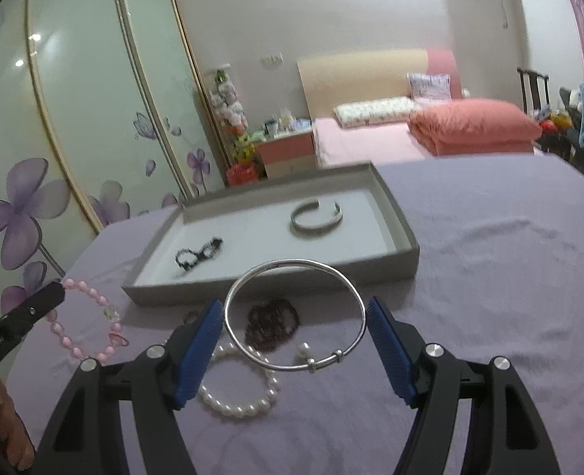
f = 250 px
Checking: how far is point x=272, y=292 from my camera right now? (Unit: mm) 228 mm
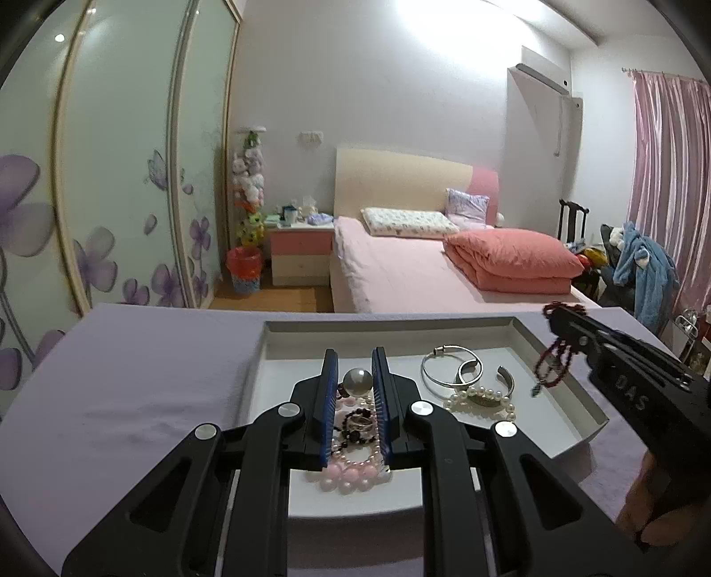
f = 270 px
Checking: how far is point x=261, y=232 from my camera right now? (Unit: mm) 1951 mm
